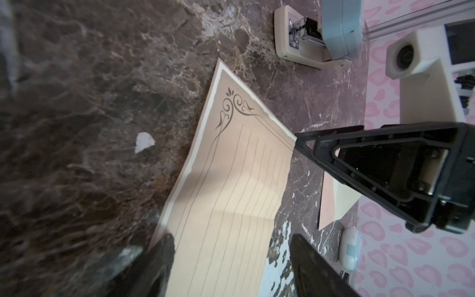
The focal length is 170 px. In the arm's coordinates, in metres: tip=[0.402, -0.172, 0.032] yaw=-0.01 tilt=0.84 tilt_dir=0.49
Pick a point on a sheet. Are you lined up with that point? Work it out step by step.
Sheet: at (225, 195)
Spot straight below the gripper: (202, 226)
Error right in the image ~ 0.020 m
Error up in the image ~ 0.015 m
Image right, in the arm's axes = (cos(yaw), sin(yaw)) = (cos(-0.01), sin(-0.01)) = (1.000, -0.010)
Image up, in the arm's axes = (-sin(yaw), cos(yaw)) = (0.010, 1.000)
Move = error right * image right + error up * image up = 0.020 * (1.000, -0.010) + 0.015 * (0.010, 1.000) = (0.020, 0.015) m
Goal = tip + move = (0.402, -0.172) + (0.020, 0.015) = (0.422, -0.157) m
Length of the move = sqrt(0.020**2 + 0.015**2) = 0.025 m
Lined up (within 0.02 m)? 0.025 >= 0.02, so no
